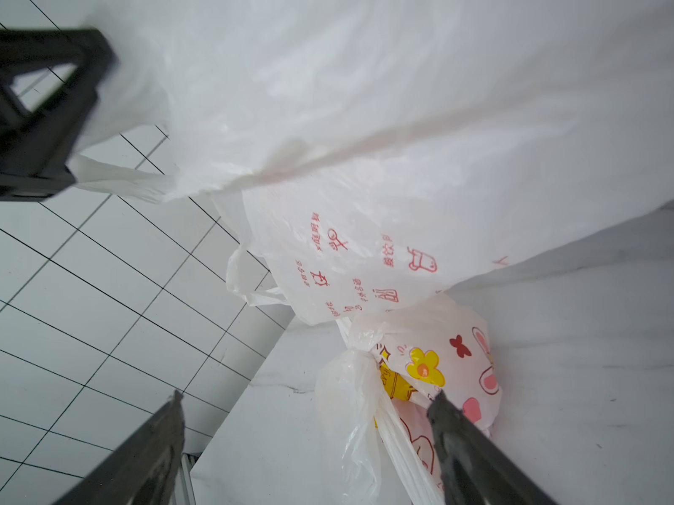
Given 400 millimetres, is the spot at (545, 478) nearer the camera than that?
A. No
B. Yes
B
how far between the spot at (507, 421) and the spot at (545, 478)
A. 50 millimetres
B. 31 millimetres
A
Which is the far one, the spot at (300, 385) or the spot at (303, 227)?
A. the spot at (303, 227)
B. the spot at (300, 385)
B
